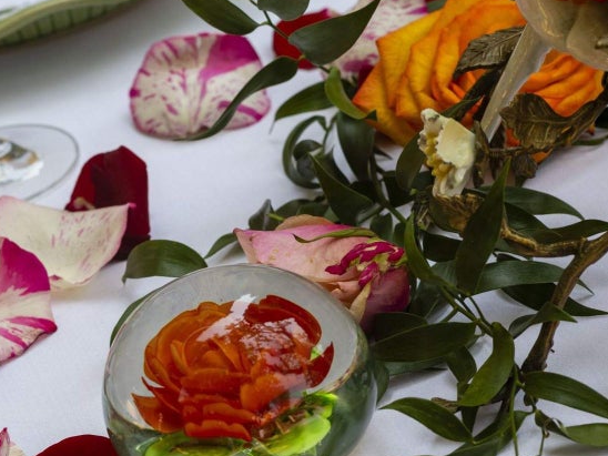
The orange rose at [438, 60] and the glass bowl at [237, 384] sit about 159 mm from each other.
